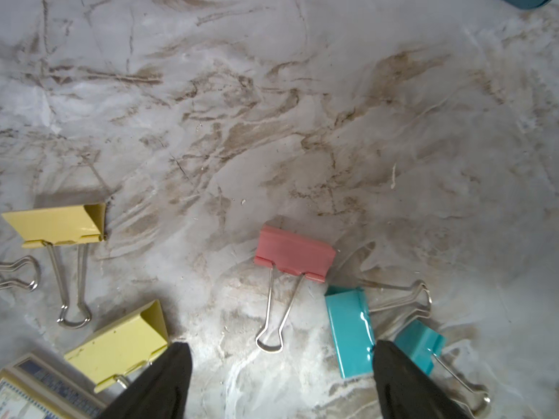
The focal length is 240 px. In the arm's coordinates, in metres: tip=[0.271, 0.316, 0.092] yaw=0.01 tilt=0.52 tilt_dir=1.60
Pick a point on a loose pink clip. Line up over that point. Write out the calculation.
Loose pink clip: at (294, 255)
Where the gripper would land: (286, 298)
Error right in the picture ≈ 0.005 m
Error up in the picture ≈ 0.030 m
Picture right, in the arm's axes = (cos(yaw), sin(yaw)) = (cos(0.01), sin(0.01)) = (1.000, 0.010)
Picture up, in the arm's axes = (-sin(yaw), cos(yaw)) = (-0.010, 1.000)
Move = error right × picture right + error up × picture up = 0.005 × (1.000, 0.010) + 0.030 × (-0.010, 1.000) = (0.005, 0.030) m
Target = tip + move = (0.271, 0.316) + (0.005, 0.030) = (0.276, 0.346) m
Distance to move = √(0.005² + 0.030²) = 0.030 m
Lined up before moving (within 0.02 m)? 0.030 ≥ 0.02, so no
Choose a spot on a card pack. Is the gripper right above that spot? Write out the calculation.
Card pack: at (17, 405)
Where the gripper would land: (286, 298)
Error right in the picture ≈ -0.163 m
Error up in the picture ≈ -0.055 m
Picture right, in the arm's axes = (cos(yaw), sin(yaw)) = (cos(0.01), sin(0.01)) = (1.000, 0.010)
Picture up, in the arm's axes = (-sin(yaw), cos(yaw)) = (-0.010, 1.000)
Move = error right × picture right + error up × picture up = -0.163 × (1.000, 0.010) + (-0.055) × (-0.010, 1.000) = (-0.162, -0.057) m
Target = tip + move = (0.271, 0.316) + (-0.162, -0.057) = (0.109, 0.259) m
Distance to move = √((-0.162)² + (-0.057)²) = 0.172 m
Lined up (within 0.02 m)? 0.172 ≥ 0.02, so no
